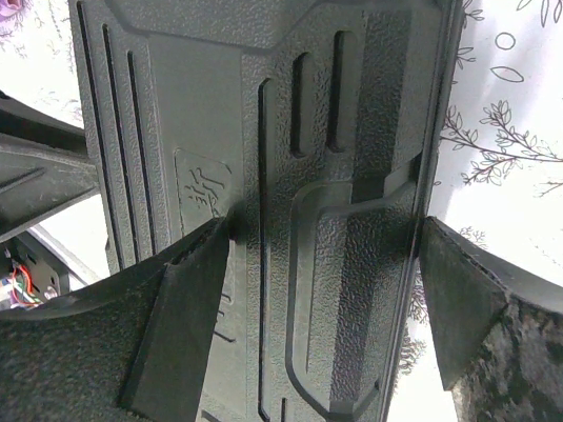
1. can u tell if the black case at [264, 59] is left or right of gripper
left
